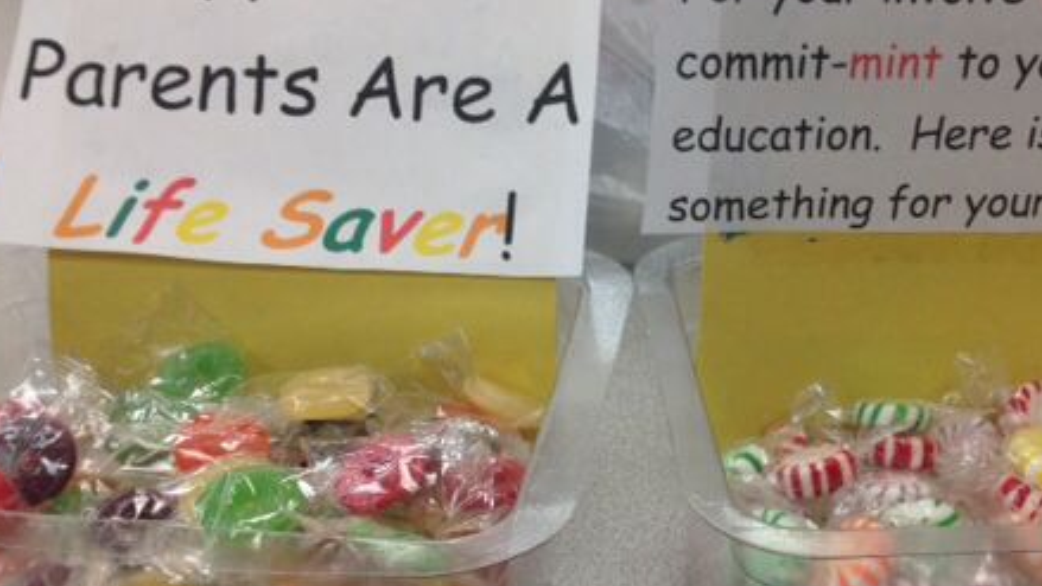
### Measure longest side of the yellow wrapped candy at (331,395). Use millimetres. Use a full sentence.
Lengthwise, the yellow wrapped candy at (331,395) comes in at around 25 mm.

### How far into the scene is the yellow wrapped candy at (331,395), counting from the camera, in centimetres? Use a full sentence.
The yellow wrapped candy at (331,395) is at a depth of 47.9 cm.

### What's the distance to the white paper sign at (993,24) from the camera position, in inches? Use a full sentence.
The range from the camera to the white paper sign at (993,24) is 18.5 in.

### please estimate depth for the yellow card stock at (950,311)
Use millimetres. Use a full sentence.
Relative to the camera, the yellow card stock at (950,311) sits at a depth of 508 mm.

